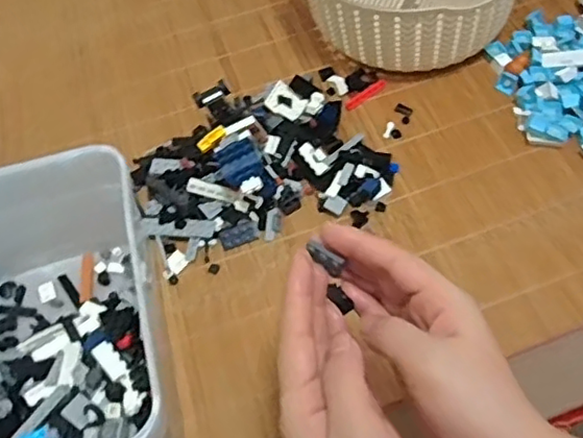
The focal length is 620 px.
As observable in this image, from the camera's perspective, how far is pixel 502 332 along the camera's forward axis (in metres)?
0.474

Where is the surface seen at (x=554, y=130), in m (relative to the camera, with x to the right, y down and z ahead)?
(0.237, -0.081, 0.542)

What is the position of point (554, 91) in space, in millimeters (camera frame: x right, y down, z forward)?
(248, -122, 562)

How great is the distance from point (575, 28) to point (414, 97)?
184 millimetres

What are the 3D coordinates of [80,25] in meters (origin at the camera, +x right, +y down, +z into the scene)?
(-0.240, -0.226, 0.709)

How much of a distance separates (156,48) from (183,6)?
2.69 inches

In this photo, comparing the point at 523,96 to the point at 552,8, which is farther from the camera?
the point at 552,8

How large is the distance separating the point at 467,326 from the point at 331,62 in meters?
0.392

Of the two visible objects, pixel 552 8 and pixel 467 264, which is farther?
pixel 552 8

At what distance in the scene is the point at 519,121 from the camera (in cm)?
55.8

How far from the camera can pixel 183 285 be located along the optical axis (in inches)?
20.62

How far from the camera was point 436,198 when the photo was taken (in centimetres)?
53.2

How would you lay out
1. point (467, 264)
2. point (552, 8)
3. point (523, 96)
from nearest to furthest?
point (467, 264) < point (523, 96) < point (552, 8)

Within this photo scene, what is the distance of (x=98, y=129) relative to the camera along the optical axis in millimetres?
620

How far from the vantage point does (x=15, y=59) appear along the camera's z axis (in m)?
0.686

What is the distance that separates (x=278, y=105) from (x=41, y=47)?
0.983 feet

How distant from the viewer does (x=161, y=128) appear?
0.611m

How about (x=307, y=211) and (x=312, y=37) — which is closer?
(x=307, y=211)

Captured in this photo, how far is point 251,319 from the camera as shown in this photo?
19.63 inches

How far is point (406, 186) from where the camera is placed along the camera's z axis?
0.541 metres

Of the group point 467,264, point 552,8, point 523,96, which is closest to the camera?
point 467,264

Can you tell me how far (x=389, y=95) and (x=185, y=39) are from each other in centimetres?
24.0

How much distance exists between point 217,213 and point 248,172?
0.052 m
